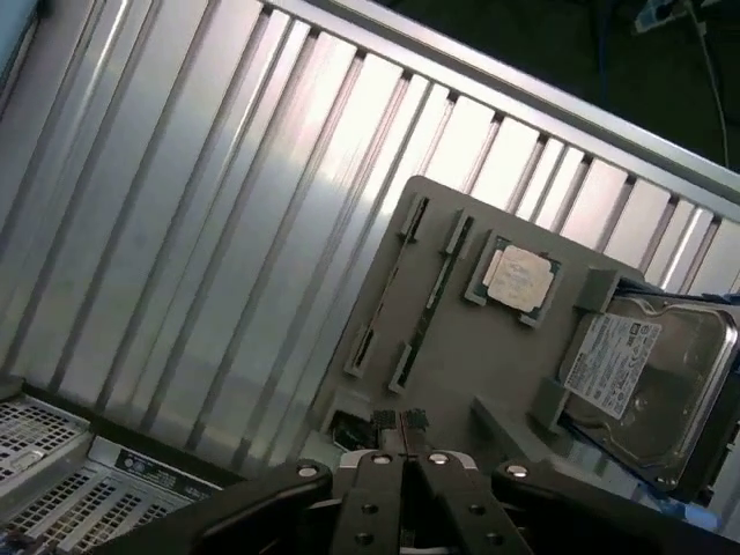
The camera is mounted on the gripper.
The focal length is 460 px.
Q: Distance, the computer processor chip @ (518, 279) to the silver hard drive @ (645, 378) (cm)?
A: 11.3 cm
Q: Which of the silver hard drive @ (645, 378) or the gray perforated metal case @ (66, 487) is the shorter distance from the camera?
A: The silver hard drive
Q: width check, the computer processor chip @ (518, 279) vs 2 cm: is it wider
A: Yes
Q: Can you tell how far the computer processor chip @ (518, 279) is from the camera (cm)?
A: 34.5 cm
